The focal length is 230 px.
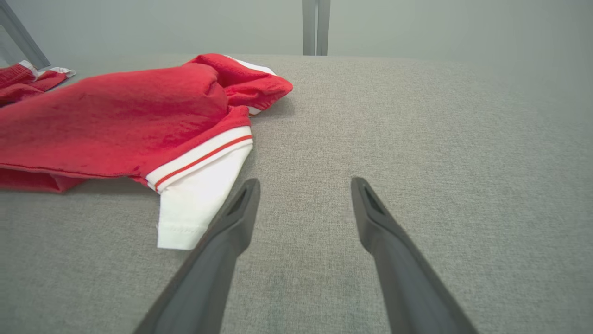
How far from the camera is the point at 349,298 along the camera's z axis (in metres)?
0.152

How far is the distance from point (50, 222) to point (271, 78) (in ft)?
0.808

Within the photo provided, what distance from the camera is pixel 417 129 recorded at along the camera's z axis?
0.819 ft

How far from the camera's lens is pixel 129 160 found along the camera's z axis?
18.7cm

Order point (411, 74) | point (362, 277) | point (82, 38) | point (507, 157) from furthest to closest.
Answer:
point (82, 38) → point (411, 74) → point (507, 157) → point (362, 277)

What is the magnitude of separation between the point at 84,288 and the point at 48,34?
41.73 inches

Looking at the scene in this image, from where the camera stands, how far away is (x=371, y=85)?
31.7 cm

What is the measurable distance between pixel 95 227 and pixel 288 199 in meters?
0.165

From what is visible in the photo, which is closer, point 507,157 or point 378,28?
point 507,157

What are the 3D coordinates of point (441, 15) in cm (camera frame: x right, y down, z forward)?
(38.3, -39.6, 58.6)

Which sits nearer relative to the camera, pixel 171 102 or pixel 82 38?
pixel 171 102

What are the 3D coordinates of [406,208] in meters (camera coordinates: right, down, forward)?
(0.091, 0.035, 0.188)

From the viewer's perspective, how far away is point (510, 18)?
1.820 ft

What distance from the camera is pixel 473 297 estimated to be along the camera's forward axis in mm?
150

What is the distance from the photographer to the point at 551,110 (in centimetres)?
28.1

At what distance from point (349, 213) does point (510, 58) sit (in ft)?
2.583

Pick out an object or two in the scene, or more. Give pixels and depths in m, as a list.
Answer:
- white cuff (194, 203): 0.171 m

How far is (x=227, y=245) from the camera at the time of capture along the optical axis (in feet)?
0.243
